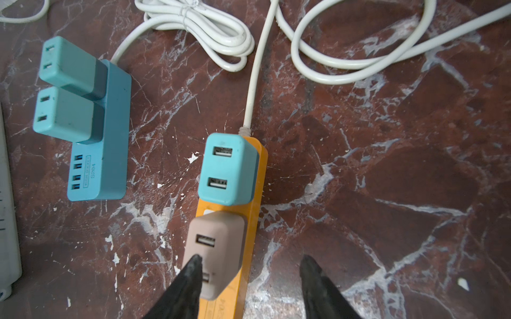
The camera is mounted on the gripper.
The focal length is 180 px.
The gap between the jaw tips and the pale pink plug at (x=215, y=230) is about 1.0 in.
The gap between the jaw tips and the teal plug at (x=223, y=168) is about 2.0 in.
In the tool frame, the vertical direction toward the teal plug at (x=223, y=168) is up.
